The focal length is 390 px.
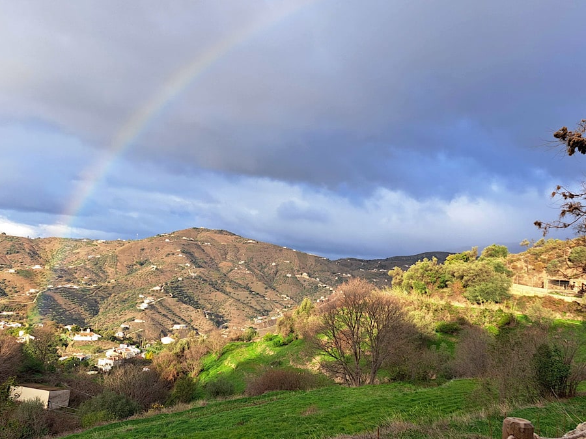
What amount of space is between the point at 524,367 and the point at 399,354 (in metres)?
17.1

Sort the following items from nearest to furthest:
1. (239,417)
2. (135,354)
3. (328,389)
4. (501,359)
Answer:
(501,359) → (239,417) → (328,389) → (135,354)

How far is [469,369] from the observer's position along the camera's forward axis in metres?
23.2

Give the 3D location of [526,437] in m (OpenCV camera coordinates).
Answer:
(1.48, 1.38, 2.39)

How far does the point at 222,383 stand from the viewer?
37.2 m

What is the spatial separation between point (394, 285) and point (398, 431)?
4977 centimetres

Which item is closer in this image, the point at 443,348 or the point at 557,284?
the point at 443,348

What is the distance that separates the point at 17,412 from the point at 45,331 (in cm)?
3660

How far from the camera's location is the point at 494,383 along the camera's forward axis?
13.0 meters

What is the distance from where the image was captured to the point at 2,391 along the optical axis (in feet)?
85.0

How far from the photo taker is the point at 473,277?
142 feet

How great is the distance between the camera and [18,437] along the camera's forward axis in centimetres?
2097

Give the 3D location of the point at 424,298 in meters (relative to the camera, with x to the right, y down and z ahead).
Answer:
(15.22, 9.20, 44.00)

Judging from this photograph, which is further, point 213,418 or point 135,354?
point 135,354

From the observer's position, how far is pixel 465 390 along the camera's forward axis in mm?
17462

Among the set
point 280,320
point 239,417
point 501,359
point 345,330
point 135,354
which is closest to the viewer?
point 501,359

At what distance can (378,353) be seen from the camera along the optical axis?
29440mm

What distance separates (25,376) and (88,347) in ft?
109

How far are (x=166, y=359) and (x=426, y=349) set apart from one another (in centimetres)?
3230

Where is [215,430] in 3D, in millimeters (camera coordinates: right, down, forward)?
(-3092, 8483, 15683)

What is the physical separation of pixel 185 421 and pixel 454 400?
43.6 ft

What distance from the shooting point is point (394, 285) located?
56918 mm

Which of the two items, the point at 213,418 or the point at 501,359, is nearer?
the point at 501,359
